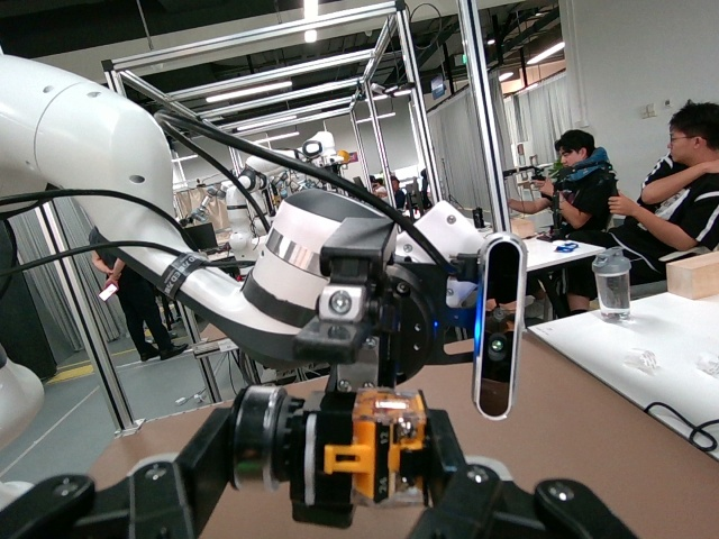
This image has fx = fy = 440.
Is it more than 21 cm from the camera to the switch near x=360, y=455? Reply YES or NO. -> NO
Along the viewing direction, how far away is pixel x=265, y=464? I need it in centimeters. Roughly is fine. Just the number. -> 13
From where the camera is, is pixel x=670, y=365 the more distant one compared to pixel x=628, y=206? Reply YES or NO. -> NO
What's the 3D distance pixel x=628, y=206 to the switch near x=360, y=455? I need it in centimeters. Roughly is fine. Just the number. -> 247
